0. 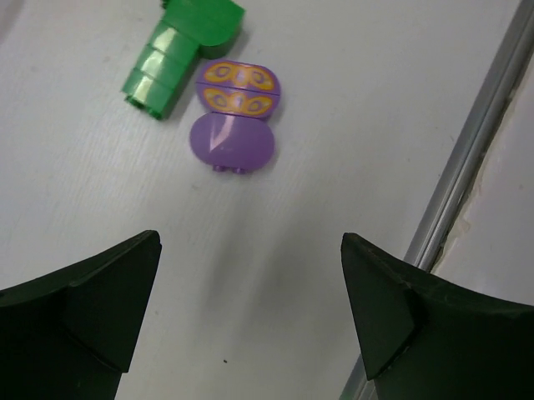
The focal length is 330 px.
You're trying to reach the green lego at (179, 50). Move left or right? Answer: left
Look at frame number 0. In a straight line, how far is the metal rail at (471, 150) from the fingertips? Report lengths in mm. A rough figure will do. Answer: 264
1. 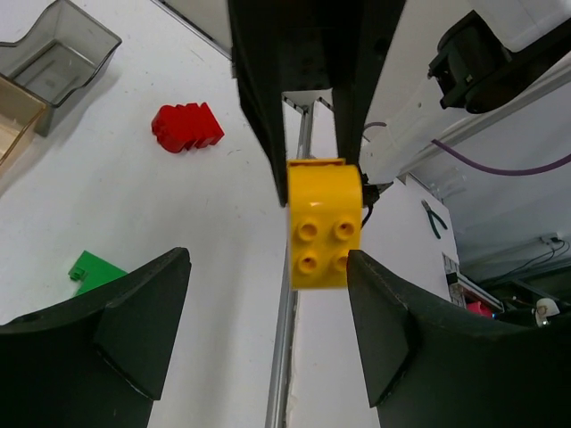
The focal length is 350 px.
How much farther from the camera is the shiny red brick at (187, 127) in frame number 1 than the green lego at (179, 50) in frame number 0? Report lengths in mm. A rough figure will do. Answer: 283
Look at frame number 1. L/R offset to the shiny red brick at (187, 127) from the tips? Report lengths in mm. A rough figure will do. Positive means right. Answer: -133
